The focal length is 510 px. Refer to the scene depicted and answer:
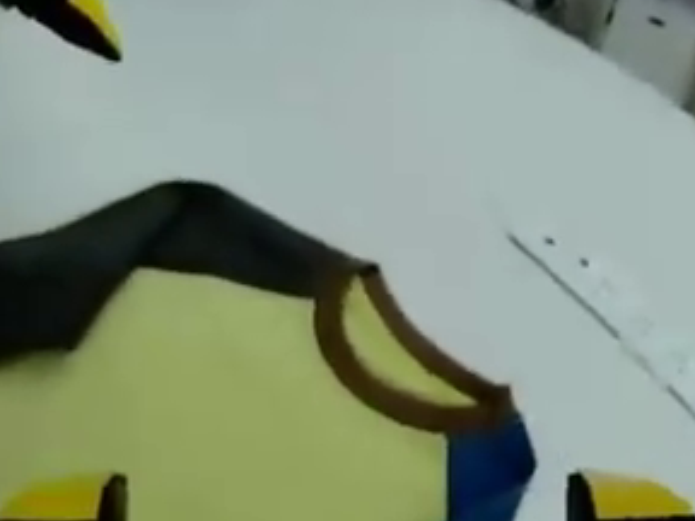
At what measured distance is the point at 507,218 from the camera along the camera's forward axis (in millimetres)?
419

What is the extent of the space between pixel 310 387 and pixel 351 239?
5.01 inches

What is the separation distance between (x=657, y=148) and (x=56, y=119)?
0.724 metres

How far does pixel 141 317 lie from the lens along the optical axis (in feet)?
0.950

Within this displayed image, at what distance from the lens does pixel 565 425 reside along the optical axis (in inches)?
11.19

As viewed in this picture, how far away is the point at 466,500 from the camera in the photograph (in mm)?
240

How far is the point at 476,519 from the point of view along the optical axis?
0.231 meters

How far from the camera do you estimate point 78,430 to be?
0.232 metres

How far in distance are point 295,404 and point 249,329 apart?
5.6 centimetres

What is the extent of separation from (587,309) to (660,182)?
11.22 inches

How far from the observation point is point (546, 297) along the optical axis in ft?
1.177

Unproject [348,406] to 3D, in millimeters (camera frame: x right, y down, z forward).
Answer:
(1, 80, 272)

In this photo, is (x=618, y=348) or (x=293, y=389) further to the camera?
(x=618, y=348)

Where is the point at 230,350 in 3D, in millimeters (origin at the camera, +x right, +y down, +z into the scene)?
(-67, 52, 285)

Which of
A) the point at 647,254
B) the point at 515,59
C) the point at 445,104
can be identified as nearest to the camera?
the point at 647,254

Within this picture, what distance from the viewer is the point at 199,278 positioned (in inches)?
12.51

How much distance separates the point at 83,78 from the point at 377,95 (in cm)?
32.8

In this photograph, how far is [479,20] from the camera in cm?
81.8

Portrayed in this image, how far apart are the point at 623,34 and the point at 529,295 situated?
204.8 centimetres

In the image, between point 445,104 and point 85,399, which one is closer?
point 85,399

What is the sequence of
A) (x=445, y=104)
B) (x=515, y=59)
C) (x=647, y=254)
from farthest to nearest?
(x=515, y=59), (x=445, y=104), (x=647, y=254)

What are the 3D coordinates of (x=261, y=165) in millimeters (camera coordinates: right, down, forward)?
(-71, -79, 415)
